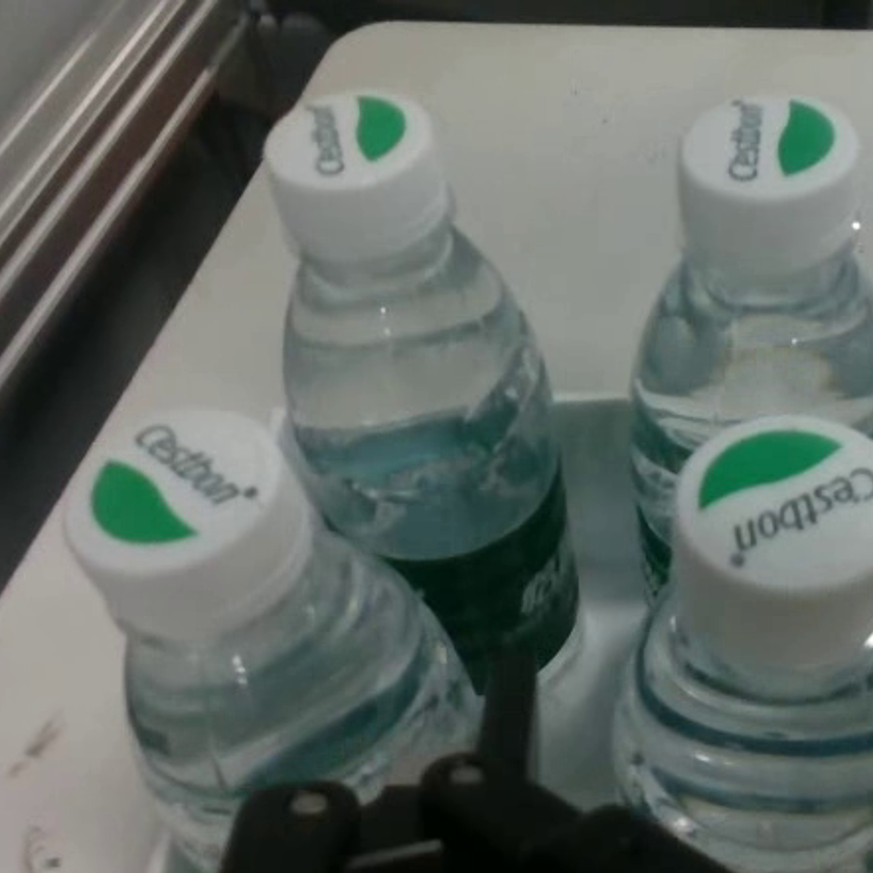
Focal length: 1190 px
Operator: Before the grasp: does the white cap at (188, 522) fit within a 66 mm grip aperture?
Options: Yes | No
Robot: Yes
